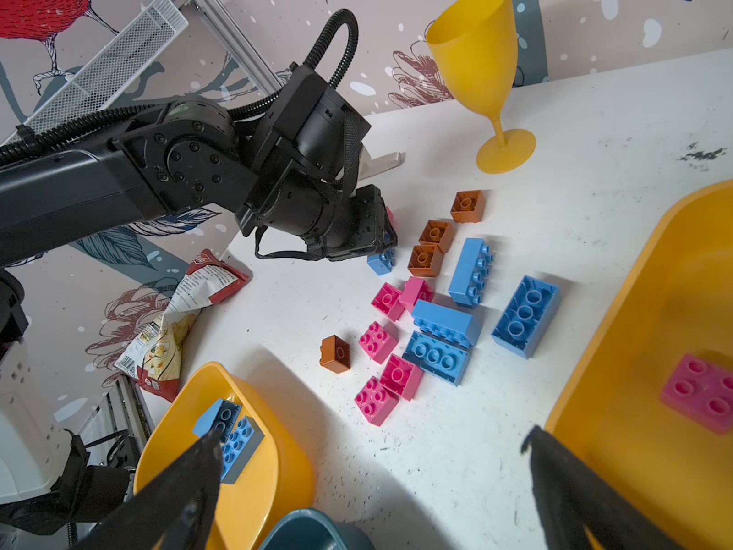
[request] Between pixel (444,468) and pixel (199,322), how much farther out is the latter, in centimetres?
[reply] 37.6 centimetres
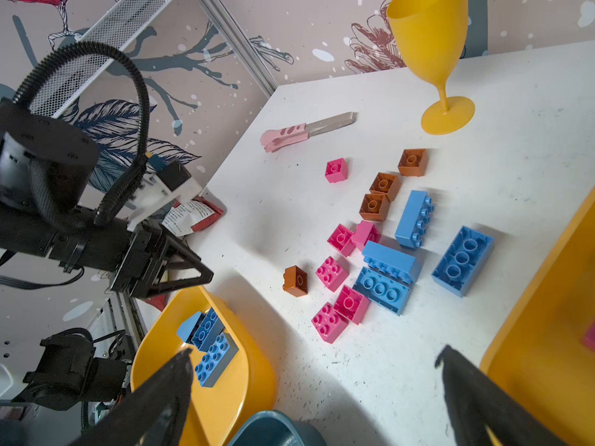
[request] Between pixel (523,352) and pixel (341,151), how much farther out is the latter, in centimetres?
[reply] 27.8 centimetres
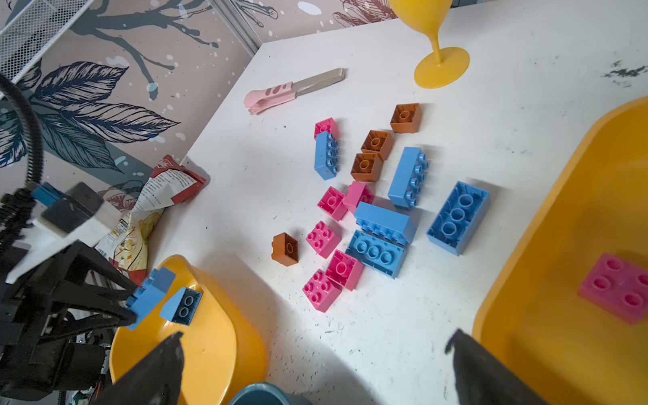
[request] Between pixel (640,163) and pixel (231,297), how much farther out is the latter, in centimetres?
[reply] 17.8 centimetres
